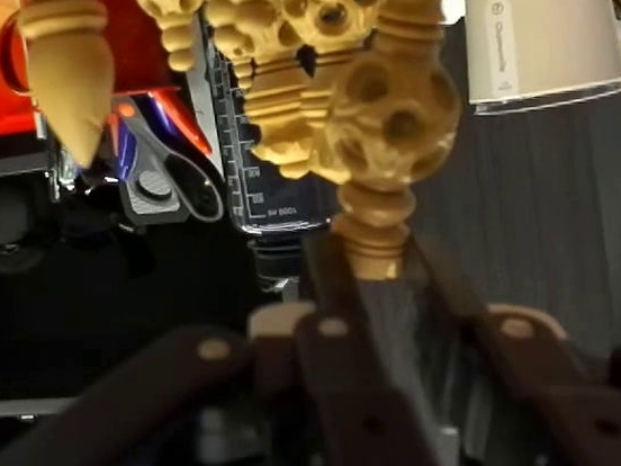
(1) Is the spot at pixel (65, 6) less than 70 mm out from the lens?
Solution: No.
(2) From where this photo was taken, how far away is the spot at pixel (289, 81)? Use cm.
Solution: 27.3 cm.
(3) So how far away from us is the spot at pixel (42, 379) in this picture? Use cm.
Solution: 139.0 cm.
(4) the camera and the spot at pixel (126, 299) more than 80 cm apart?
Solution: Yes.
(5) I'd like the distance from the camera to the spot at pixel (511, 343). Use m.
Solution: 0.126 m.
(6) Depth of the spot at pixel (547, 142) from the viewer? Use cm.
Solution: 109.0 cm.
